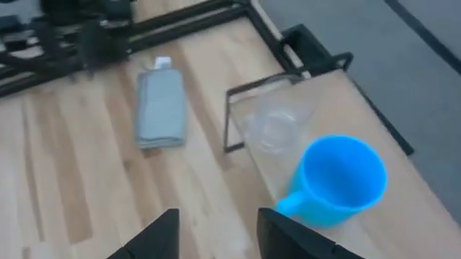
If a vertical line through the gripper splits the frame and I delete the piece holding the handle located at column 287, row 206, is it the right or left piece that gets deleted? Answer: right
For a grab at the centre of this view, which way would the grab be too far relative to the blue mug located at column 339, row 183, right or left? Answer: left
